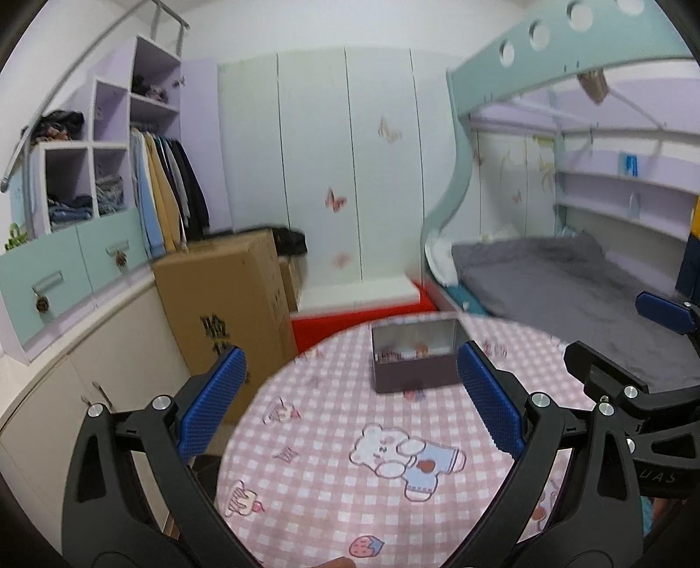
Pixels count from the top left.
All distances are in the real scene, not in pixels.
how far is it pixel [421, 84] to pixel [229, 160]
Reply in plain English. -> It's about 1.21 m.
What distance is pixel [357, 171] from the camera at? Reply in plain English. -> Around 1.44 m.
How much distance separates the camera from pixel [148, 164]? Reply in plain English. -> The camera is 0.86 m from pixel [148, 164].
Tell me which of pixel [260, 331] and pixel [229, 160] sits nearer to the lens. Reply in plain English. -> That would be pixel [260, 331].
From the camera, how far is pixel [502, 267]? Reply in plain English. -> Close to 1.20 m.
